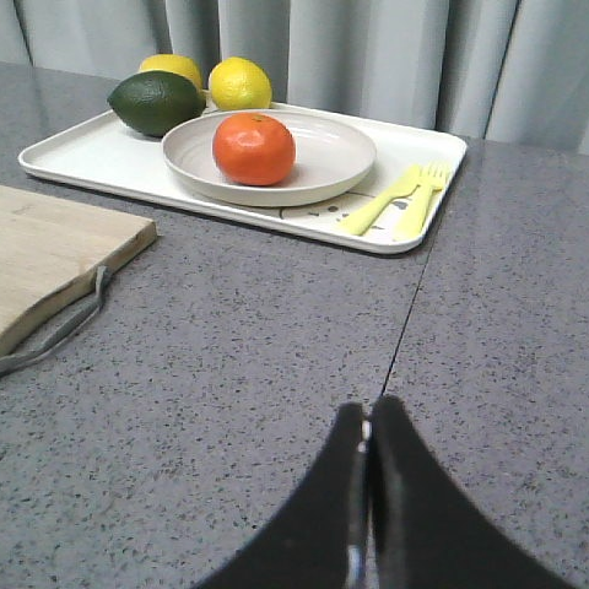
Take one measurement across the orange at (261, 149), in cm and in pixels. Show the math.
True size ≈ 7.1 cm
Edge pixels: (212, 149), (295, 149)
Apparent size = 295 - 212 = 83 px
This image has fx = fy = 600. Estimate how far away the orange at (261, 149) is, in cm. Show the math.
Depth = focal length · true size / apparent size = 600 · 7.1 / 83 = 51.3 cm
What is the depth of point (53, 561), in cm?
25.6
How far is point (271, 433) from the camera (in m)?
0.320
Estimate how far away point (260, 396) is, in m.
0.341
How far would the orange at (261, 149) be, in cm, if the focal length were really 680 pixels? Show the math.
Depth = focal length · true size / apparent size = 680 · 7.1 / 83 = 58.2 cm
